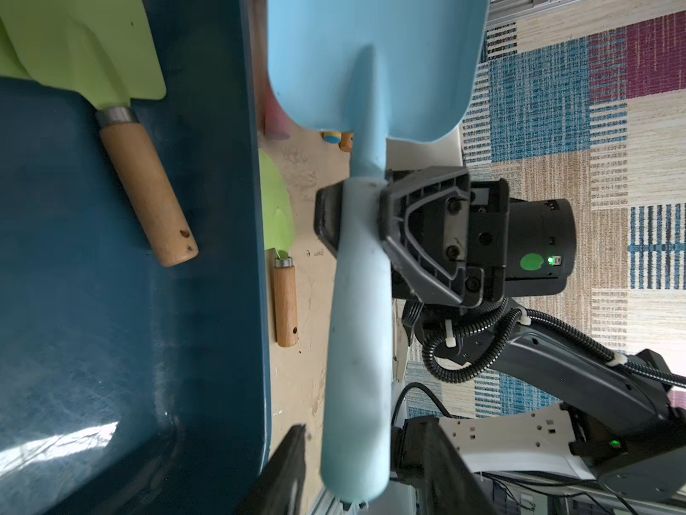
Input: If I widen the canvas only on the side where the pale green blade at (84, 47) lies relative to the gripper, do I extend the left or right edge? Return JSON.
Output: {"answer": "left"}
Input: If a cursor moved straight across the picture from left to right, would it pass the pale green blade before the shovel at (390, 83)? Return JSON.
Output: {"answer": "yes"}
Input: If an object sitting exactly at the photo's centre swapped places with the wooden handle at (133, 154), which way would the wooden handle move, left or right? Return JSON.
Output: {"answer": "right"}
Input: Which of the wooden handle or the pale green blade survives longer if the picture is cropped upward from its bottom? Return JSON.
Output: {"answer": "the pale green blade"}
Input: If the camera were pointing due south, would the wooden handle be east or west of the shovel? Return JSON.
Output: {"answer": "east"}
